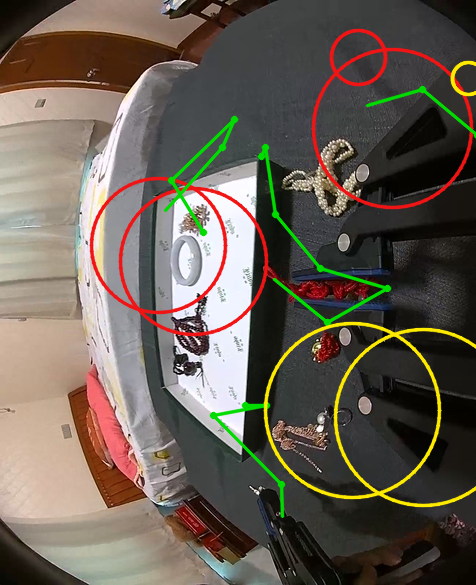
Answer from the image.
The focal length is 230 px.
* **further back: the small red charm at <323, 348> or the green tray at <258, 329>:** the green tray
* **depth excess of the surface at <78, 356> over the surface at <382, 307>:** 156.7 centimeters
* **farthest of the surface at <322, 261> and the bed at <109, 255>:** the bed at <109, 255>
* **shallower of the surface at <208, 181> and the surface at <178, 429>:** the surface at <208, 181>
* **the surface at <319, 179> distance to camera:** 13.6 centimeters
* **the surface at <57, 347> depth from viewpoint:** 146.0 centimeters
